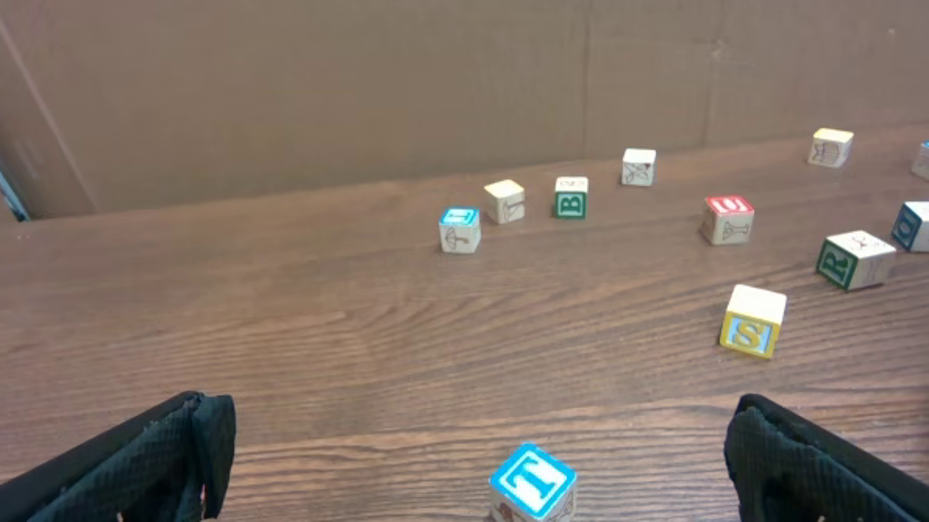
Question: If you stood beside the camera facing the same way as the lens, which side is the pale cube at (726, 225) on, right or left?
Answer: Right.

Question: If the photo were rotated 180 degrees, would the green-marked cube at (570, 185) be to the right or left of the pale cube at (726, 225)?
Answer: Right.

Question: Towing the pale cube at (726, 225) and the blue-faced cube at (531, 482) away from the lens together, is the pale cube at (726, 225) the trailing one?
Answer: No.

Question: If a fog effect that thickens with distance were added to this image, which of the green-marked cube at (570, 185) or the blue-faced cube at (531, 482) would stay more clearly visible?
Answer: The blue-faced cube.

